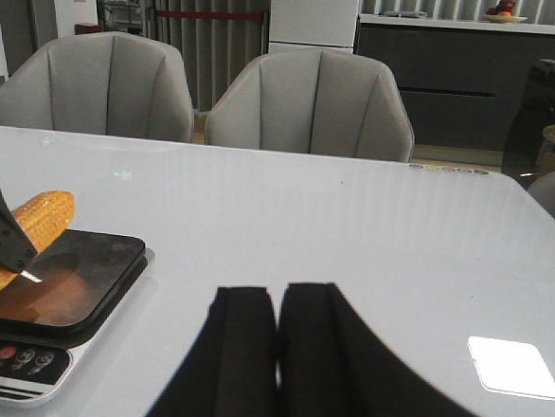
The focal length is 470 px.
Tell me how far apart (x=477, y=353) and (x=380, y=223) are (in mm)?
244

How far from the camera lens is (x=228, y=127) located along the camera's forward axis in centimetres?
110.9

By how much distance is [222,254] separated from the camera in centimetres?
52.5

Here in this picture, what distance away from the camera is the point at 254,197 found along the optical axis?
68.2 cm

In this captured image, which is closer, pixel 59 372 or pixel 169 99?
pixel 59 372

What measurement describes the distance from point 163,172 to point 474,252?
476 mm

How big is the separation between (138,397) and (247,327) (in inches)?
11.05

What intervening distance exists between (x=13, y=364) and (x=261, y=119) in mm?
903

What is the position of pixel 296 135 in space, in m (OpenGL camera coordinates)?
(0.049, 0.185, -1.170)

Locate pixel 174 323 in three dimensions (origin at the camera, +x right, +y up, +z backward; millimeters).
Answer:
(-90, -100, -410)

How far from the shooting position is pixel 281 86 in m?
1.150

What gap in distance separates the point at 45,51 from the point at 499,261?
44.49 inches

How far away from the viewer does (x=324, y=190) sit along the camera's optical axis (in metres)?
0.722

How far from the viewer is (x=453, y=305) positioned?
468 mm

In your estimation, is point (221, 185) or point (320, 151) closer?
point (221, 185)

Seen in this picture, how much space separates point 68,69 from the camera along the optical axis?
1.167m

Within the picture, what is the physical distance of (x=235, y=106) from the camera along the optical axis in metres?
1.112

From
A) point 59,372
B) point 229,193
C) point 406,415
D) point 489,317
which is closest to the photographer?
point 406,415

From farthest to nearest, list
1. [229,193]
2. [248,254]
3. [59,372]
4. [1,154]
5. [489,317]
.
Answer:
1. [1,154]
2. [229,193]
3. [248,254]
4. [489,317]
5. [59,372]

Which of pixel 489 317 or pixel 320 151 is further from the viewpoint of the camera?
pixel 320 151

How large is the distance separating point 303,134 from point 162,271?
0.755 meters

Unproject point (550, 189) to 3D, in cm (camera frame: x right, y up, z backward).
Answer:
(42.6, 3.1, -74.4)

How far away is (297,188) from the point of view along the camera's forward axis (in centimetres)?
72.7
